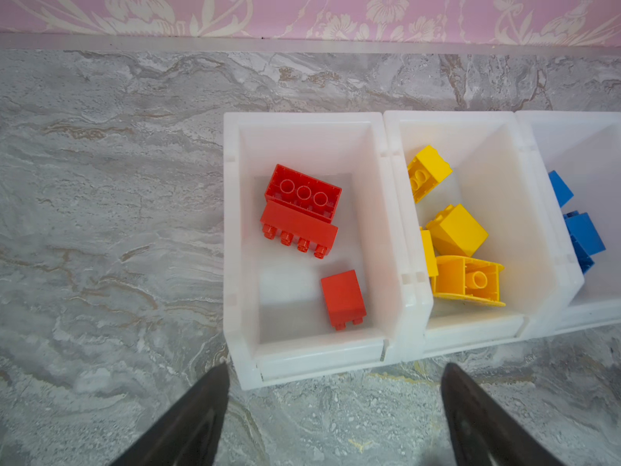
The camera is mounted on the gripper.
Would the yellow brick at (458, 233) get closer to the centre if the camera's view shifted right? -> yes
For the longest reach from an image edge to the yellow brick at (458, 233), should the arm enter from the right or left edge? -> left
